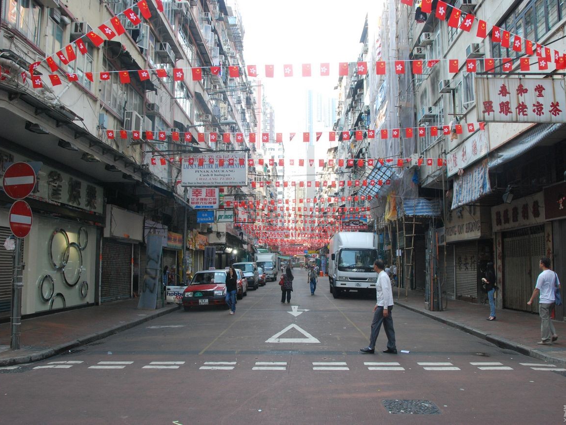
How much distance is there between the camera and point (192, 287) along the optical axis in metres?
20.0

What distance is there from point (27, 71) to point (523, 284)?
17024 millimetres

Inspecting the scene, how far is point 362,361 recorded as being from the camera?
29.2 ft

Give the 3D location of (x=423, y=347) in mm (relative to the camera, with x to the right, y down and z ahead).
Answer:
(3046, 2908, 10544)

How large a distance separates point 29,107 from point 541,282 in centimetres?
1229

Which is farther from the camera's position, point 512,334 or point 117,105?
point 117,105

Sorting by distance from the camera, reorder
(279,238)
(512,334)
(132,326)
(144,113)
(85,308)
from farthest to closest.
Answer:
1. (279,238)
2. (144,113)
3. (85,308)
4. (132,326)
5. (512,334)

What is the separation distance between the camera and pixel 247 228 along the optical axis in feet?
199

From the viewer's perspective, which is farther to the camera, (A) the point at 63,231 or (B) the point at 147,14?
(A) the point at 63,231

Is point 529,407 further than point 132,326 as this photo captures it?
No

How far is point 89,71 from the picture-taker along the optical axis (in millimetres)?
17884

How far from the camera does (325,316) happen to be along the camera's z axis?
54.9 feet

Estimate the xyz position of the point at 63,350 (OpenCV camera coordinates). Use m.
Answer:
(-4.57, 2.87, 10.36)

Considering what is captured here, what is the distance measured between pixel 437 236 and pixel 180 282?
49.7 ft

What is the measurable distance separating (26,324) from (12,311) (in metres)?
4.41

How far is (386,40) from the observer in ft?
97.6

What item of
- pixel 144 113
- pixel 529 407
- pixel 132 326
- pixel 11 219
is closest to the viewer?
pixel 529 407

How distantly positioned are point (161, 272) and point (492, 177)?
49.0ft

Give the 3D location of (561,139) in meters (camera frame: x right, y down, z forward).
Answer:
(7.65, -1.99, 13.28)

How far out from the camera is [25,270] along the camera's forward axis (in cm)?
1514

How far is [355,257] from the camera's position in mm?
25787

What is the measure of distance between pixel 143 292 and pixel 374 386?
13.8m

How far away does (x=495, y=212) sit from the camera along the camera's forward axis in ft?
62.2
